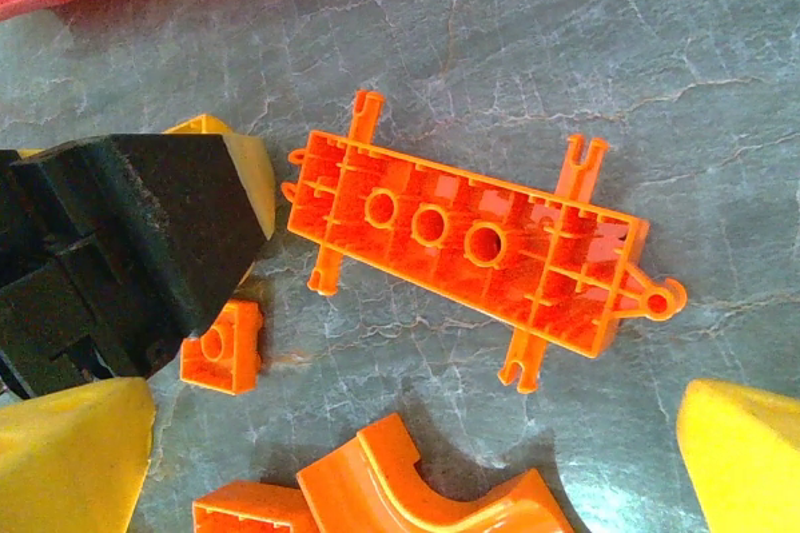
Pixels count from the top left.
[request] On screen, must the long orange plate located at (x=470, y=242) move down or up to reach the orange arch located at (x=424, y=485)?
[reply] down
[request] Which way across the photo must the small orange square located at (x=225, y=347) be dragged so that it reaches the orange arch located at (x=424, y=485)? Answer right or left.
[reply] right
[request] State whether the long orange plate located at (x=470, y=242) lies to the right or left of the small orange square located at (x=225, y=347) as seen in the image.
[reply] right
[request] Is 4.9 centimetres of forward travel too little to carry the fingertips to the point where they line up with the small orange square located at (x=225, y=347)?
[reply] yes
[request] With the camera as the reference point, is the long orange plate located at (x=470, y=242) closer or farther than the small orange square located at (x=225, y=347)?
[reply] closer
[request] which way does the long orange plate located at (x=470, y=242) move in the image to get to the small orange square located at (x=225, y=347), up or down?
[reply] down
